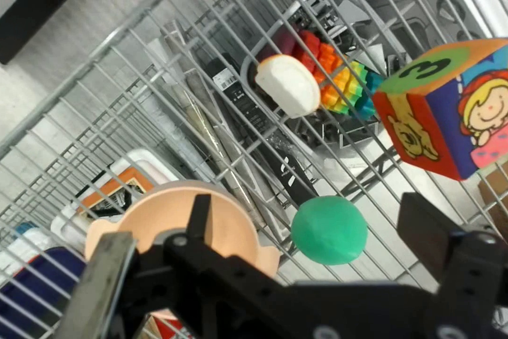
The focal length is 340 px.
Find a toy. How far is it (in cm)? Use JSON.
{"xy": [458, 105], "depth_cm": 24.5}
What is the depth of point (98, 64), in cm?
29.0
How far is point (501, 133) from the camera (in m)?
0.25
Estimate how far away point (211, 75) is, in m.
0.75
